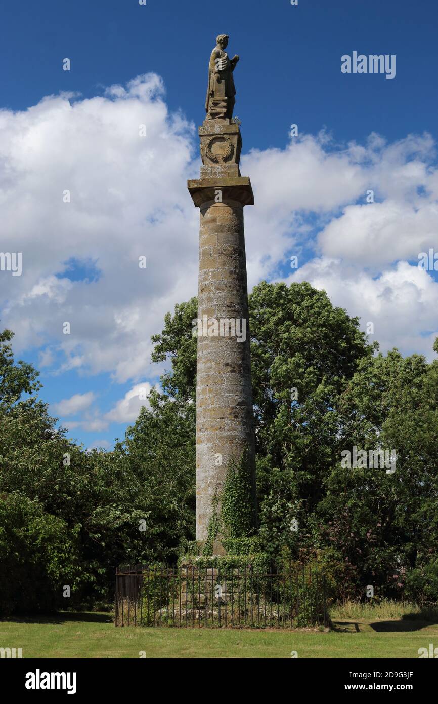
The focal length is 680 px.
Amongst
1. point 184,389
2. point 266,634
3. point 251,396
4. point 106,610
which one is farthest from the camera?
point 184,389

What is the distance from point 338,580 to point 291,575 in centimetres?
845

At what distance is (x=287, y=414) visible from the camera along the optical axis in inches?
1055

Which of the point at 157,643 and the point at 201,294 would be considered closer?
the point at 157,643

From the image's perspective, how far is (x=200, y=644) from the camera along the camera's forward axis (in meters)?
11.8

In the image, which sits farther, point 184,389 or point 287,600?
point 184,389

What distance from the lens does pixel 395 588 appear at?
925 inches

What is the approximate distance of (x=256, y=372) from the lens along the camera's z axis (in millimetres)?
28938

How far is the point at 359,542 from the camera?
23.8 meters

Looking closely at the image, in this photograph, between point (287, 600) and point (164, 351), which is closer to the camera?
point (287, 600)

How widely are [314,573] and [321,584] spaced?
277mm

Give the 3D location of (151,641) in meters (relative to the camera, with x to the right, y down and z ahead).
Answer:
(-1.21, 5.23, 12.22)

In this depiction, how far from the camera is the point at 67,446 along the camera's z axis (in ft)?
81.1

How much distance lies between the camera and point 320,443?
1073 inches

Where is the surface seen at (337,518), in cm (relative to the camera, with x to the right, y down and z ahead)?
(421, 594, 2409)

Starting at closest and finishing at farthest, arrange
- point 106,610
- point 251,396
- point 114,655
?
point 114,655, point 251,396, point 106,610

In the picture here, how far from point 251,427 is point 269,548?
116 inches

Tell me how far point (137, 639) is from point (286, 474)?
13.6 metres

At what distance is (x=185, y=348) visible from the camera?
31797mm

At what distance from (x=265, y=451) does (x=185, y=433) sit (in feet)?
11.9

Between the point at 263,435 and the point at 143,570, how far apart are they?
41.2ft

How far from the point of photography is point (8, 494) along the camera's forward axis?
62.3 ft

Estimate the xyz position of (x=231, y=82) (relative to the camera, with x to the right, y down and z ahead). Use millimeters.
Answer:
(346, -7527, 18906)
